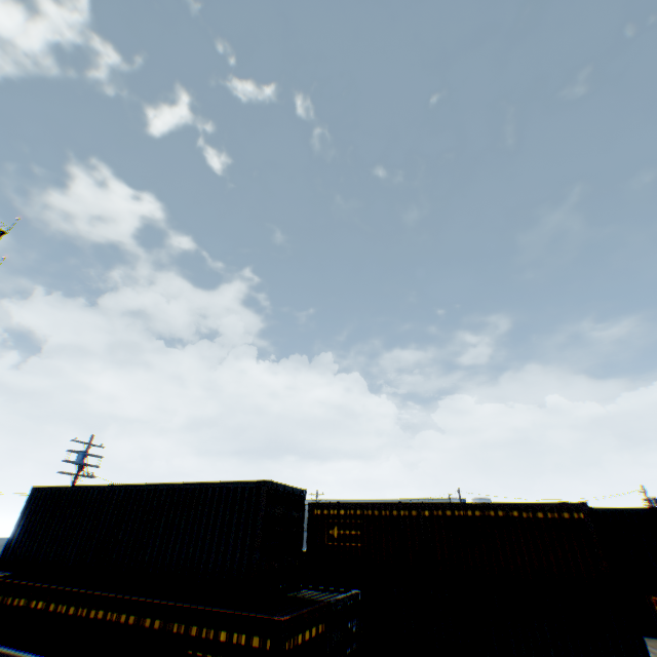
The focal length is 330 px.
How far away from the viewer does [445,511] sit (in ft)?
48.3

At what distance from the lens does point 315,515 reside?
661 inches

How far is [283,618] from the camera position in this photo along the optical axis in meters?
7.28

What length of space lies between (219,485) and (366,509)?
27.3 ft

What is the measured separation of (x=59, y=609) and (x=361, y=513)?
11.5 metres

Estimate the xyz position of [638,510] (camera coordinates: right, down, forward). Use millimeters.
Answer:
(13353, 7861, 14172)

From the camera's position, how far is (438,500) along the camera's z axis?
5378cm

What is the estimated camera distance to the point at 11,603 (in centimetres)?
1043

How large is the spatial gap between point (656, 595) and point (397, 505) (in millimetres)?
15769

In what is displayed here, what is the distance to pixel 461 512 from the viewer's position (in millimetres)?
14461

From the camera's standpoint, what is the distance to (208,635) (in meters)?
7.75

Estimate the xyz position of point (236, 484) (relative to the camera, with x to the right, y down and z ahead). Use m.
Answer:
(-3.00, 5.09, 10.74)

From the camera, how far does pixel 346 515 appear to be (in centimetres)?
1623

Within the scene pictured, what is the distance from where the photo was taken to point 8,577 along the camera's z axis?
1205cm

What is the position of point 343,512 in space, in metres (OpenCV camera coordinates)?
(0.74, 9.18, 16.36)
